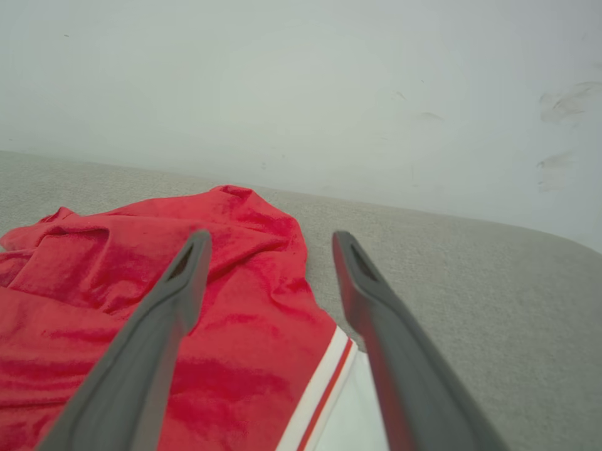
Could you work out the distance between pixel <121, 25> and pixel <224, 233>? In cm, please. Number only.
48.2
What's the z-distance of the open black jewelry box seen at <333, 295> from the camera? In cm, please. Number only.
not in frame
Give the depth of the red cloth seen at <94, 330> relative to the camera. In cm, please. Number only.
18.9
